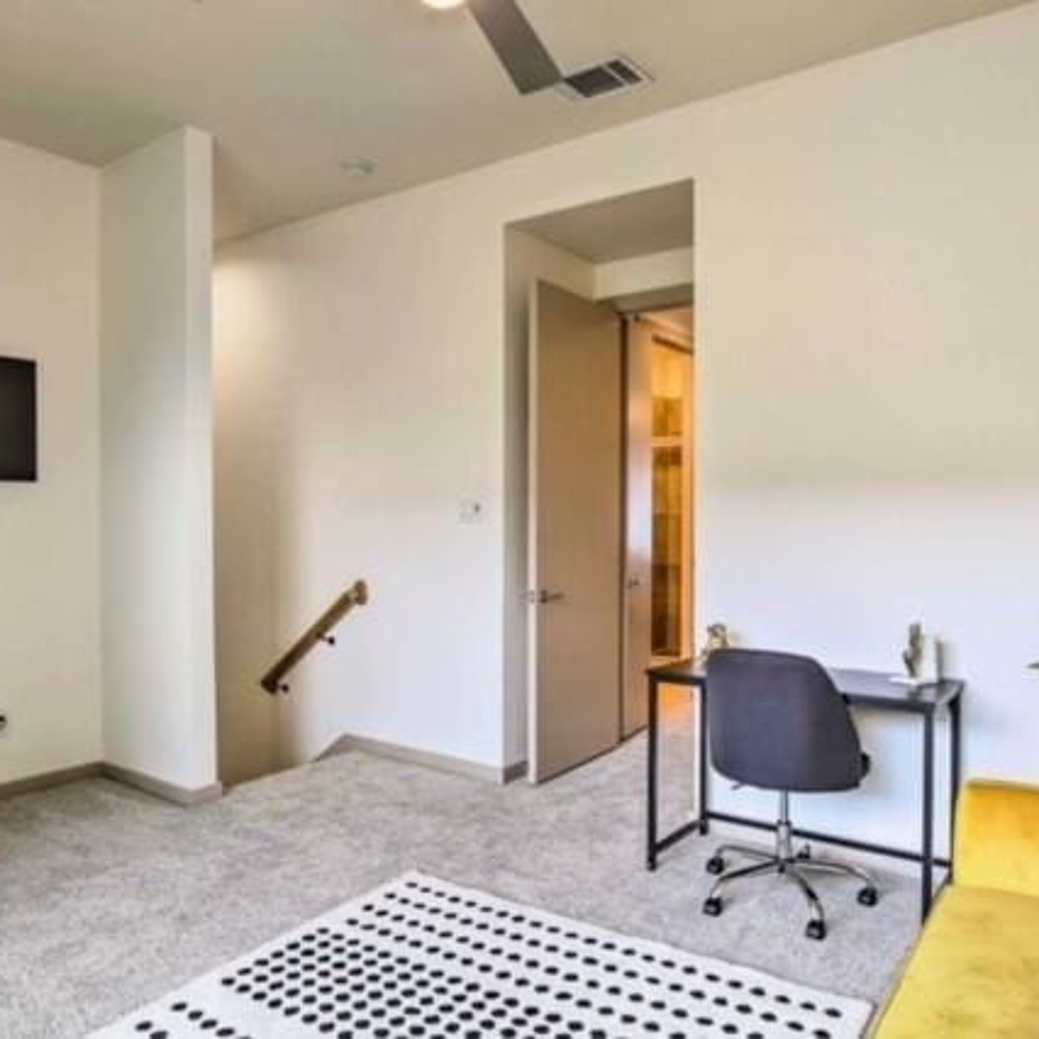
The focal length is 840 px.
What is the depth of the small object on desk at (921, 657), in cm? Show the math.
Opposite edges: (916, 620), (916, 686)
Physical span ~ 21.9 cm
Apparent span = 686 - 620 = 66 px
Distance from the camera = focal length * physical span / apparent span = 840 * 21.9 / 66 = 278.7 cm
